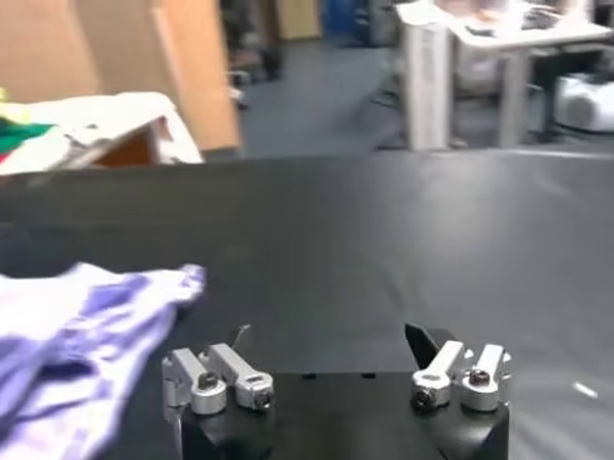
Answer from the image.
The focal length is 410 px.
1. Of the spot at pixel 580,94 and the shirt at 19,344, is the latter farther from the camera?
No
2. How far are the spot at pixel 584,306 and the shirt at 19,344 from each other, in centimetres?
44 cm
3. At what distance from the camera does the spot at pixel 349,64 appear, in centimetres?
506 cm
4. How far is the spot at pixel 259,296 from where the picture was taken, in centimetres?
38 cm
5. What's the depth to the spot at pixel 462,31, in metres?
1.31 m
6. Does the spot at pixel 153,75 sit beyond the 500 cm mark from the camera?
No
